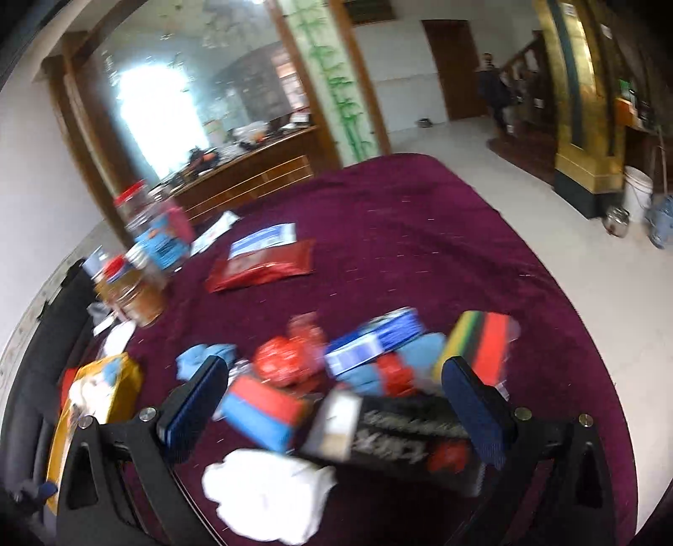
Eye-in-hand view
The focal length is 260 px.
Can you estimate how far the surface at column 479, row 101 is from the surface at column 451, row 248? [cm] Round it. 491 centimetres
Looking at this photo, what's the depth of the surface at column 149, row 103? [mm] 910 millimetres
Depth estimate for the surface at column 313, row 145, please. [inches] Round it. 41 inches
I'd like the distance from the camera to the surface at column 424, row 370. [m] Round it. 0.16 metres
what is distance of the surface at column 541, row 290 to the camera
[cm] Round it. 19 centimetres
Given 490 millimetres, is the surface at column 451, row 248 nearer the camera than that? yes
